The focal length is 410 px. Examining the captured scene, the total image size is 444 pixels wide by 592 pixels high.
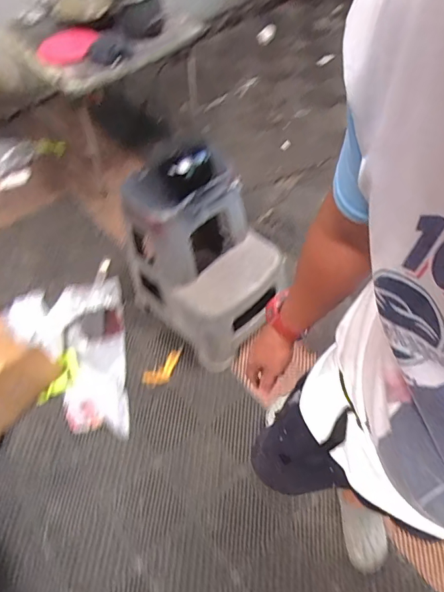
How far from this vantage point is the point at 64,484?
4.401ft

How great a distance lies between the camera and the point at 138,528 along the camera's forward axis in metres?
1.26

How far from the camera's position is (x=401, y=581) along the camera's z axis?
1.16 meters

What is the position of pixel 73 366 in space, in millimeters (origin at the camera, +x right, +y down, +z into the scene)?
(-557, 265, 1557)

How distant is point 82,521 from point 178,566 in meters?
0.33

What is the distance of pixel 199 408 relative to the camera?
1460 millimetres

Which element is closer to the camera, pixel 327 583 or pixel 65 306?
pixel 327 583

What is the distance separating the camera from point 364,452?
0.52 m

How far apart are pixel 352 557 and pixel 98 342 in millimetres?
1110

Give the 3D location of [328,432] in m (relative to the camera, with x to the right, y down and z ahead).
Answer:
(0.141, 0.180, 0.548)

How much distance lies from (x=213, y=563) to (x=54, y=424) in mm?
693

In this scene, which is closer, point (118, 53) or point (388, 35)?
point (388, 35)

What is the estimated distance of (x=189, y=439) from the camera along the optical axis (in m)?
1.40

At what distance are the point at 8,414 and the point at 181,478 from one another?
63.9 cm

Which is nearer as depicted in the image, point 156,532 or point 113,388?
point 156,532

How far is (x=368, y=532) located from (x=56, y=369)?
3.779ft

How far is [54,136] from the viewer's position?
8.107ft

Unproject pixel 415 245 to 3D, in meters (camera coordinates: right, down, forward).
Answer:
(0.118, -0.031, 0.253)

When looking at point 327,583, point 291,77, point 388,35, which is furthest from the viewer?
point 291,77

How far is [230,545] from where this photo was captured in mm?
1224

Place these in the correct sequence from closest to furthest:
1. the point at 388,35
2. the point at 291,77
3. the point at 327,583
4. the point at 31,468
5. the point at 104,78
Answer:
the point at 388,35
the point at 327,583
the point at 31,468
the point at 104,78
the point at 291,77

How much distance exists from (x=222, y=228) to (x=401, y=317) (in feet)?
4.82

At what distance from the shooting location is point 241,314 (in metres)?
1.41
